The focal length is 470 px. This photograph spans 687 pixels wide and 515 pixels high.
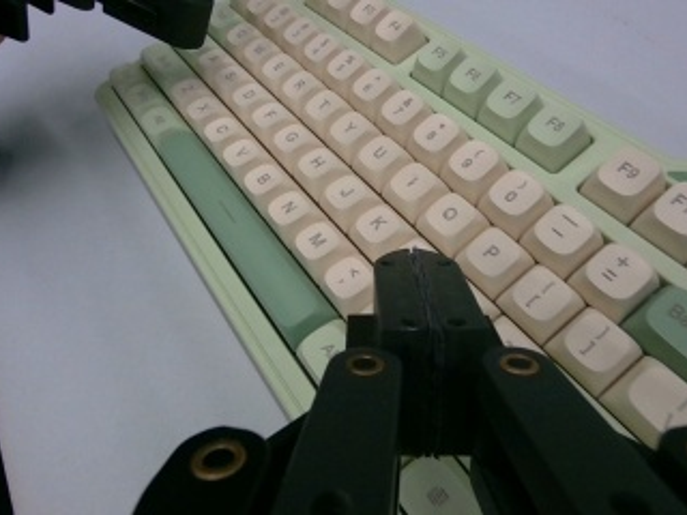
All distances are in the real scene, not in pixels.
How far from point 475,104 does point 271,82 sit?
93 millimetres

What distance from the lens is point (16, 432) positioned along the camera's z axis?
0.587 feet

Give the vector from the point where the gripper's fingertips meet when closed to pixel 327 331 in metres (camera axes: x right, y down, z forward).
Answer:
(-0.020, 0.016, 0.028)

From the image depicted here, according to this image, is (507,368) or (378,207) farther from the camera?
(378,207)

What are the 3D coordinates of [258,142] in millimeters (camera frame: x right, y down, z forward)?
(-35, -48, 197)

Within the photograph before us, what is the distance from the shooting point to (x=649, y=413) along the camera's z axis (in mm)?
104

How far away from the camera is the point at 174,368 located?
0.581 ft

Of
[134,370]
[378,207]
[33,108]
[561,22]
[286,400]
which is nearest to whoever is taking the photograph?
[286,400]

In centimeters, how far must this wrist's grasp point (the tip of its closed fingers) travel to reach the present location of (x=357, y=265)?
3.8

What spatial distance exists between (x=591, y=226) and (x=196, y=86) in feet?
0.586

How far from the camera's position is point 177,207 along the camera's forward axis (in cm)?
18.9

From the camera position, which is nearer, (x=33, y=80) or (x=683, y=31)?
(x=683, y=31)

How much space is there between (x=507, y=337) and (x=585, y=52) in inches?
6.44

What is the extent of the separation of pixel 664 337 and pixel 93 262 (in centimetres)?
21.9

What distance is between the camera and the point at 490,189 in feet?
0.474

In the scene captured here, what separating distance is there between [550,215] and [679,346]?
4.7 centimetres

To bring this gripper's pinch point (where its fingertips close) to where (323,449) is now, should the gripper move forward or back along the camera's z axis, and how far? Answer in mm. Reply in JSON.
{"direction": "back", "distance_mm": 60}

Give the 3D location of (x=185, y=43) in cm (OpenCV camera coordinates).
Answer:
(-6.5, -8.9, 19.7)

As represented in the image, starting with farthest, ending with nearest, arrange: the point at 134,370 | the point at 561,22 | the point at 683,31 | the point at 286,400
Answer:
the point at 561,22
the point at 683,31
the point at 134,370
the point at 286,400

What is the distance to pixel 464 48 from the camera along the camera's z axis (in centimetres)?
18.4

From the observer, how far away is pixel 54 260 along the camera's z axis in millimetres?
222

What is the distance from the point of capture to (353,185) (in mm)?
164

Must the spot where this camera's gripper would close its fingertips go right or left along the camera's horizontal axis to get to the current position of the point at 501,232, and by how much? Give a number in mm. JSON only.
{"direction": "right", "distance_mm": 32}

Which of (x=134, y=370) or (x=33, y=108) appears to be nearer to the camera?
(x=134, y=370)

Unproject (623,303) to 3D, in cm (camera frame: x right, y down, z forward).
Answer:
(7.3, 1.2, 11.7)

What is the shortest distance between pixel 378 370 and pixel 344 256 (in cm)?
8.6

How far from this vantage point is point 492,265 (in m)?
0.134
